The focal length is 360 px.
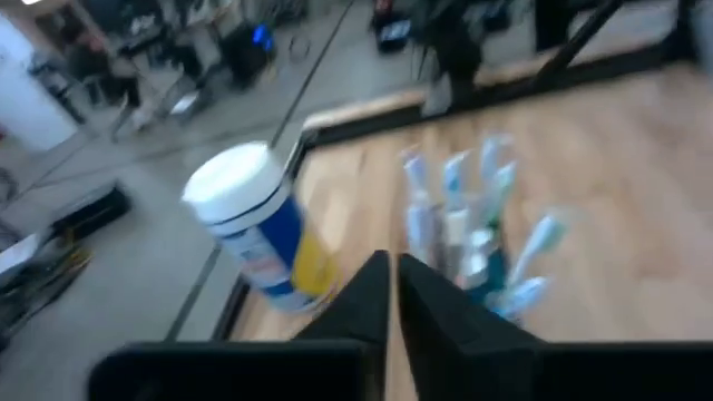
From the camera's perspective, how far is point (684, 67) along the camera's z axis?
24.17 inches

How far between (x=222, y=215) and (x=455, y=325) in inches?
13.48

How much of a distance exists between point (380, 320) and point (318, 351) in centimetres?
3.3

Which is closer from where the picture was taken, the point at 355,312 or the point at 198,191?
the point at 355,312

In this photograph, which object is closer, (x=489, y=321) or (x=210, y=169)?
(x=489, y=321)

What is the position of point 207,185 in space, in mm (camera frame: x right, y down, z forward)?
(-153, -19, 362)

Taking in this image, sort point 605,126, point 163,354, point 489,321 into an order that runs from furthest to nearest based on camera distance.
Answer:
point 605,126
point 489,321
point 163,354

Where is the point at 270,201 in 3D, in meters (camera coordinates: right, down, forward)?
(-0.096, -0.004, 0.387)

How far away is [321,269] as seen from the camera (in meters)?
0.47

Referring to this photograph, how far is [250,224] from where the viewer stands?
38.8cm

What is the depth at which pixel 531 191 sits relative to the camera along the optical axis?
0.51 m

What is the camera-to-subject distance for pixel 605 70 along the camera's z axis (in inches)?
25.05

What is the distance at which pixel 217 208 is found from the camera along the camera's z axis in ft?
1.19

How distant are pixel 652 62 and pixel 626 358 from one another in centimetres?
80.2

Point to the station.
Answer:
(468, 235)

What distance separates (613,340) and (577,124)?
1.241ft

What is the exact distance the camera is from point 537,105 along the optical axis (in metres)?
0.66

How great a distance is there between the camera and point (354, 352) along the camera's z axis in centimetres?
3.5
